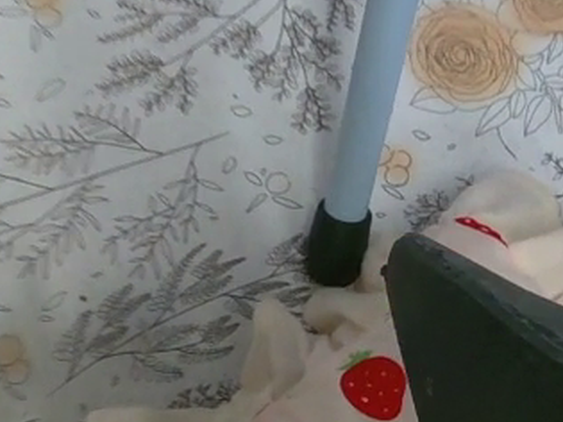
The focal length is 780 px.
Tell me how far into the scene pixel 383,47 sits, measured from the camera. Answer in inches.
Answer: 8.3
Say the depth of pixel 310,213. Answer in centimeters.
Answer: 26.8
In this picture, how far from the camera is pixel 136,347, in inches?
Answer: 9.8
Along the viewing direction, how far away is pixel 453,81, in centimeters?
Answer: 28.7
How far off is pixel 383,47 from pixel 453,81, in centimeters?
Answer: 8.3
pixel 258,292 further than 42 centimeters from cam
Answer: No
